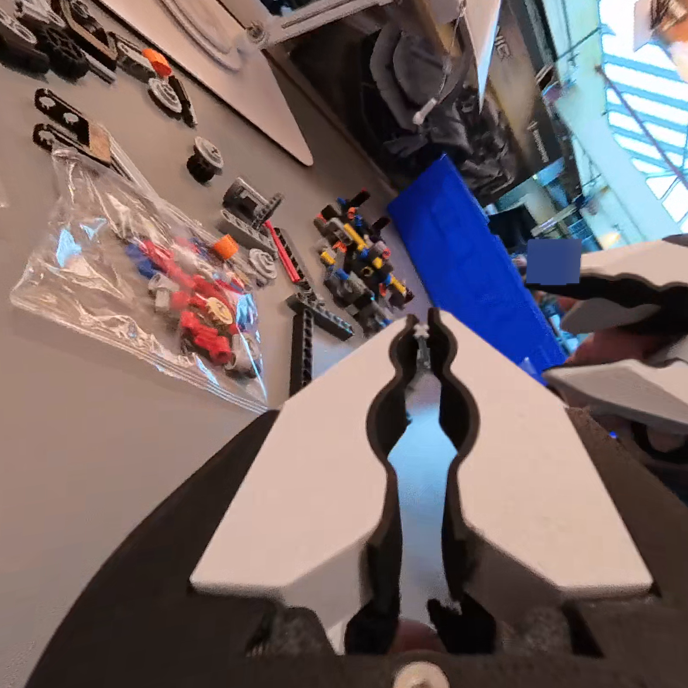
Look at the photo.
Of the surface at (186, 566) and the thin grey axle at (422, 340), the more distant from the viewpoint is the thin grey axle at (422, 340).
As far as I can tell, the surface at (282, 141) is 411 mm from the camera.
Between the surface at (350, 131) and the surface at (13, 539), the one that comes first in depth is the surface at (13, 539).
As far as I can tell, the surface at (137, 150) is 240 mm from the camera.
Measured from the camera, the farther of the surface at (19, 123) and the surface at (251, 192) is the surface at (251, 192).
The estimated distance from the surface at (350, 131) to the thin grey axle at (422, 340) is 647 mm.
